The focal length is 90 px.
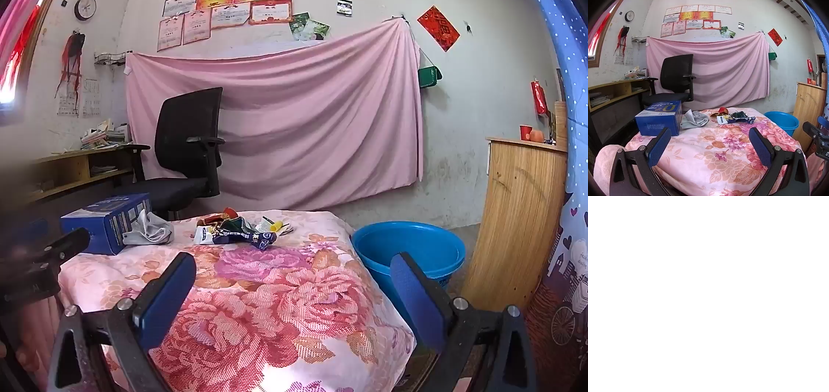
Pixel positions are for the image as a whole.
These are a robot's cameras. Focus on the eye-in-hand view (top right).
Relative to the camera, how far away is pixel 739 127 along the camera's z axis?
294mm

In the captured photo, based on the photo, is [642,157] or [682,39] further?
[682,39]

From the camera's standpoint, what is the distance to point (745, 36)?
1092mm

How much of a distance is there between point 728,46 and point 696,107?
98.8 centimetres

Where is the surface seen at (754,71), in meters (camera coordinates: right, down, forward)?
(0.675, -0.440, 1.210)

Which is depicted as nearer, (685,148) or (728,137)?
(685,148)

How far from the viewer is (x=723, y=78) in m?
1.226

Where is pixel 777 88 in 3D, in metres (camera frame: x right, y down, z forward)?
(1.304, -0.246, 1.380)

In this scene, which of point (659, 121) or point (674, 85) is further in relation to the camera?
point (674, 85)

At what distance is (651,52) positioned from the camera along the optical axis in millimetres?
980

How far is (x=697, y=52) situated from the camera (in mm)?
1090

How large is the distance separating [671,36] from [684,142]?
4.725 feet

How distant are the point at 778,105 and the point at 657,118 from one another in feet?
6.471

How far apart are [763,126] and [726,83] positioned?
99.6 cm

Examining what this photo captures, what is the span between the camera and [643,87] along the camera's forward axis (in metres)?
0.973

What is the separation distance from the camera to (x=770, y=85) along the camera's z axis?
1354mm

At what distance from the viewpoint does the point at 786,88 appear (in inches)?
55.02
